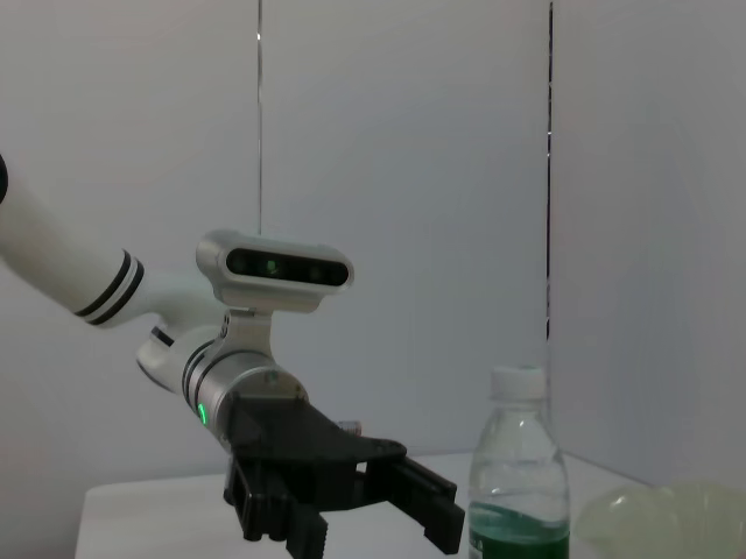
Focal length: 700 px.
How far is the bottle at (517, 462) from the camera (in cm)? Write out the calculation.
Actual size: about 5.2 cm
Edge pixels: (472, 462), (563, 462)
Apparent size = 563 - 472 = 91 px
Depth = focal length * actual size / apparent size = 700 * 5.2 / 91 = 40.0 cm
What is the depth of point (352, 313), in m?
0.89
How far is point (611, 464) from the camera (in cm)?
85.1
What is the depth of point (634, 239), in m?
0.81
